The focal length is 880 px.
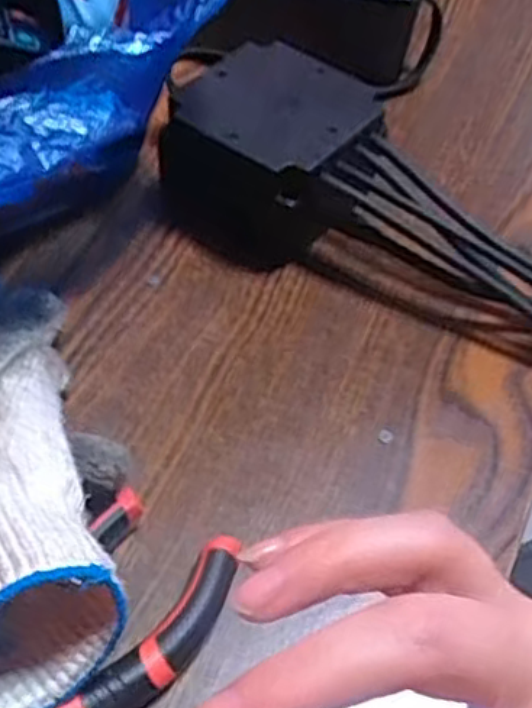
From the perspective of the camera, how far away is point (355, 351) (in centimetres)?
38.7

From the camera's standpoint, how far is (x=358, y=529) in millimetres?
178

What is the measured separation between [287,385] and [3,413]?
0.12 metres

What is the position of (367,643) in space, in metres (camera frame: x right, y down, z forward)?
(0.019, 0.053, 0.157)

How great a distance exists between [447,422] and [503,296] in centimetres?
6.0

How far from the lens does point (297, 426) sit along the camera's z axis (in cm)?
35.8

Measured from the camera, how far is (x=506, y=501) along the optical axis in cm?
34.4

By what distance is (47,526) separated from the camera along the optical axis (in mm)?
251

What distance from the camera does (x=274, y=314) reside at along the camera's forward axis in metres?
0.40

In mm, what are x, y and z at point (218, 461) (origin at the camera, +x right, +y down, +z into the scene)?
(-19, 43, 342)

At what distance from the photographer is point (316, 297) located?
1.333 feet

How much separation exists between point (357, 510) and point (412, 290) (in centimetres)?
11.7

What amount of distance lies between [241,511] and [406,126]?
0.776ft

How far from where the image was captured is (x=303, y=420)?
36.0 cm

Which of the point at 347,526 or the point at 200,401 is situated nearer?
the point at 347,526

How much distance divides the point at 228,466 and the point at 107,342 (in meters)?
0.08

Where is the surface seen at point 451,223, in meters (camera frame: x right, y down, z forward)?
(0.074, -0.050, 0.391)

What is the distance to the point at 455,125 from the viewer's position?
18.98 inches

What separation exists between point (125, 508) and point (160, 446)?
4.3 centimetres
